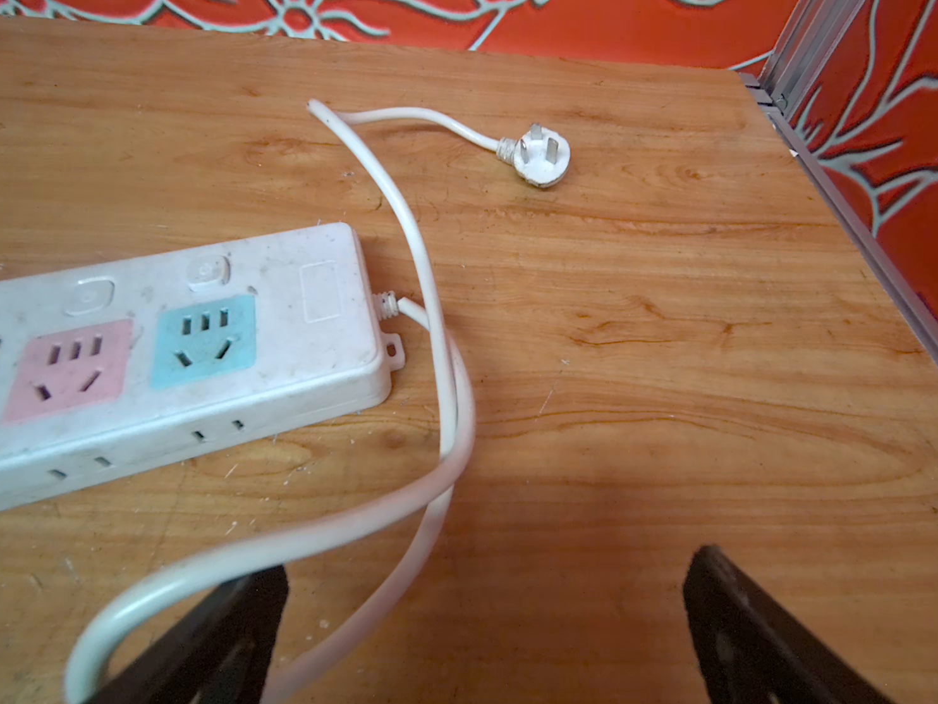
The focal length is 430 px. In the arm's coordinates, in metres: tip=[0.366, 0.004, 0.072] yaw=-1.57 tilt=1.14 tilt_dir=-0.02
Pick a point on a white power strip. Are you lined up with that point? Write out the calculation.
White power strip: pixel (66, 379)
Spot straight below the gripper: (472, 608)
Error right in the picture ≈ -0.140 m
Error up in the picture ≈ 0.059 m
Picture right, in the arm's axes = (cos(yaw), sin(yaw)) = (cos(-1.57), sin(-1.57)) = (0.001, -1.000)
Picture up, in the arm's axes = (-sin(yaw), cos(yaw)) = (1.000, 0.001)
Move = error right · picture right + error up · picture up = -0.140 · (0.001, -1.000) + 0.059 · (1.000, 0.001) = (0.059, 0.140) m
New position = tip + move = (0.366, 0.004) + (0.059, 0.140) = (0.425, 0.144) m
Length of the move = √(0.059² + 0.140²) = 0.152 m
Lined up (within 0.02 m)? 0.152 ≥ 0.02, so no
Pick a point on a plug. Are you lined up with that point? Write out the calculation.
Plug: pixel (538, 155)
Spot straight below the gripper: (472, 608)
Error right in the picture ≈ 0.036 m
Error up in the picture ≈ 0.206 m
Picture right, in the arm's axes = (cos(yaw), sin(yaw)) = (cos(-1.57), sin(-1.57)) = (0.001, -1.000)
Picture up, in the arm's axes = (-sin(yaw), cos(yaw)) = (1.000, 0.001)
Move = error right · picture right + error up · picture up = 0.036 · (0.001, -1.000) + 0.206 · (1.000, 0.001) = (0.206, -0.036) m
New position = tip + move = (0.366, 0.004) + (0.206, -0.036) = (0.572, -0.032) m
Length of the move = √(0.206² + (-0.036)²) = 0.209 m
Lined up (within 0.02 m)? 0.209 ≥ 0.02, so no
